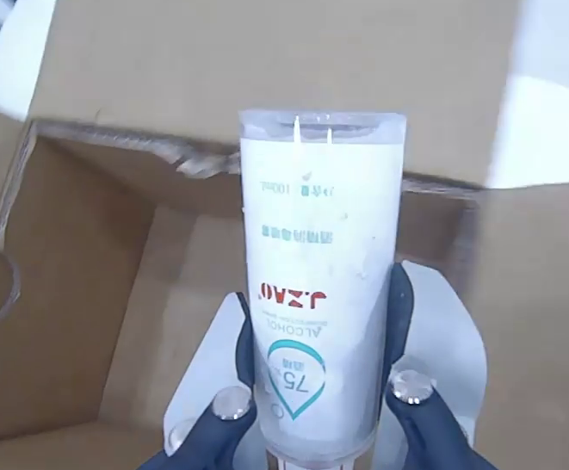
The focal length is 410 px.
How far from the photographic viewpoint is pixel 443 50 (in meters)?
0.233

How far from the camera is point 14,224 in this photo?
1.008 ft

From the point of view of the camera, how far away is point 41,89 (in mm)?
306

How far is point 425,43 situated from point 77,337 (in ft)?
1.162

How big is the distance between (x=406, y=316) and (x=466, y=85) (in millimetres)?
183

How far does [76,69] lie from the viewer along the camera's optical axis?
0.988 feet

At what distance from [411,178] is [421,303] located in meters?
0.153

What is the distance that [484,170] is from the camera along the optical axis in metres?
0.217

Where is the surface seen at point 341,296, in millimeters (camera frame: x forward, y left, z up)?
(95, -13, -15)

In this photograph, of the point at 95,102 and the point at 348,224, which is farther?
the point at 95,102

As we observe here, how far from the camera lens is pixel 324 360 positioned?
99 millimetres

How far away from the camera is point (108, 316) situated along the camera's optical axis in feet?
1.342

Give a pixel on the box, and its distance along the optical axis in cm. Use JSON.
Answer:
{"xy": [81, 307], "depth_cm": 37.6}

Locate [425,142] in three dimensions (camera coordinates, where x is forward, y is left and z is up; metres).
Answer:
(0.229, -0.079, 0.051)

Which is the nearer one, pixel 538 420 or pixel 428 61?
pixel 538 420

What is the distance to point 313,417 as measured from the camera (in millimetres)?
103

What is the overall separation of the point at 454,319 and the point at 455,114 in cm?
17.0

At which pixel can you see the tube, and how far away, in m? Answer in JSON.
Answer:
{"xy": [313, 212], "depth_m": 0.090}

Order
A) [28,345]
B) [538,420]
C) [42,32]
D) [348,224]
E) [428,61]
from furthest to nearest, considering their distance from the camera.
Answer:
[42,32] > [28,345] > [428,61] > [538,420] > [348,224]
